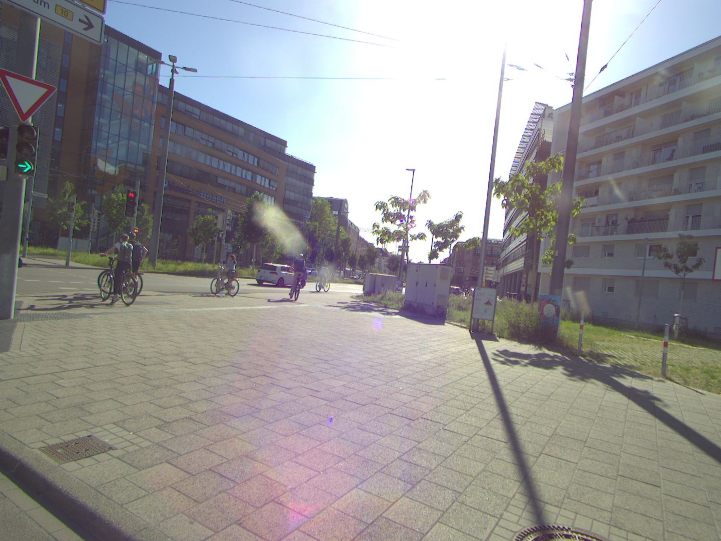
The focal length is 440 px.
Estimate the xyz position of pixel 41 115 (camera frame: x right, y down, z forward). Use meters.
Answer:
(-5.48, -2.56, 7.97)

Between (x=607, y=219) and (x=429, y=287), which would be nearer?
(x=429, y=287)

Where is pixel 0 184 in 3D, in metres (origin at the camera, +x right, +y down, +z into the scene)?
(-40.25, -9.25, 51.88)

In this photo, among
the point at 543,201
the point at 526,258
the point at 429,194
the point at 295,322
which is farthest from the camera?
the point at 526,258

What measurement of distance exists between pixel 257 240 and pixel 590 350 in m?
29.8

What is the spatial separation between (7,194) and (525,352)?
62.0 meters

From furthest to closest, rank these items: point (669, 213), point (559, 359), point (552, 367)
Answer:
point (669, 213) → point (559, 359) → point (552, 367)

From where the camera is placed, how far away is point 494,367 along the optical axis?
7.44 m

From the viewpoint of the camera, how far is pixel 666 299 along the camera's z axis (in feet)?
114

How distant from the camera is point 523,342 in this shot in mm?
11135

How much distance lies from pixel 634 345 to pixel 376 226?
14.0 metres

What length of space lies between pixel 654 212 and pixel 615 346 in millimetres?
30358

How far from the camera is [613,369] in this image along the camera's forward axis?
8320 mm

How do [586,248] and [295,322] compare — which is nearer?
[295,322]

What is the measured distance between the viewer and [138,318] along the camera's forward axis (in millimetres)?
9358

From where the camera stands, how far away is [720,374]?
8746 millimetres

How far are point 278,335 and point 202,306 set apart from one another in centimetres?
490

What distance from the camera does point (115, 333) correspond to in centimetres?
749

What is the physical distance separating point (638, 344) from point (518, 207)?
5.97 meters

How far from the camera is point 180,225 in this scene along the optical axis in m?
76.9

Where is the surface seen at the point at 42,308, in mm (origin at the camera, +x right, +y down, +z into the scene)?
(-6689, 773, 9670)

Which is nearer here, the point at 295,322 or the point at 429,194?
the point at 295,322

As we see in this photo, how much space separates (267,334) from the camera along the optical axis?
869 centimetres
